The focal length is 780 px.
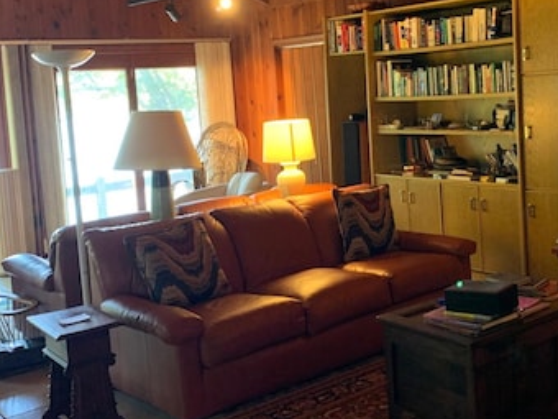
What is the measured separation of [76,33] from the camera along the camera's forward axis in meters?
7.95

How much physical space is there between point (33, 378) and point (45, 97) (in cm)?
386

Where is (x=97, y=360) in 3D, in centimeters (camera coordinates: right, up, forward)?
(-83, -69, 377)

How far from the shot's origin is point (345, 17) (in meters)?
6.77

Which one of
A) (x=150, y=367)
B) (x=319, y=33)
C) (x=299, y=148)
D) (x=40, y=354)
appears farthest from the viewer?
(x=319, y=33)

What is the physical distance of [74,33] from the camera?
7.95 metres

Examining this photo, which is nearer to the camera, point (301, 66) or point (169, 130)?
point (169, 130)

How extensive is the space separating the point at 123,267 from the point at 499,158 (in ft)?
10.0

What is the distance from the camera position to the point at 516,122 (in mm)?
5535

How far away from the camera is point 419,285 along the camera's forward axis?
4689 millimetres

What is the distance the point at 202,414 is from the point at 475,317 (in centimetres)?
144

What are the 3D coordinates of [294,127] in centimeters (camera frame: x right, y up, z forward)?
(13, 68, 640)

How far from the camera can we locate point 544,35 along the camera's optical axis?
512 centimetres

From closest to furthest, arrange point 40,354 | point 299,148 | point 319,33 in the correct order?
point 40,354, point 299,148, point 319,33

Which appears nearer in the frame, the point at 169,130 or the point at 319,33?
the point at 169,130

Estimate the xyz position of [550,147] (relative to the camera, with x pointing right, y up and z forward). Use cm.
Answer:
(187, 43, 523)

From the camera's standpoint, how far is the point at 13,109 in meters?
7.80

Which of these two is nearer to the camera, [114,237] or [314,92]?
[114,237]

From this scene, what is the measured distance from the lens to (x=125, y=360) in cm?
428

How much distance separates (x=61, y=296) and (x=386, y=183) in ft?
9.91

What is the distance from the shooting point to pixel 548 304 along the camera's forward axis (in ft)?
11.0

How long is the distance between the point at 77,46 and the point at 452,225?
4244 millimetres

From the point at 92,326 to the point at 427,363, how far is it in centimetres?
153
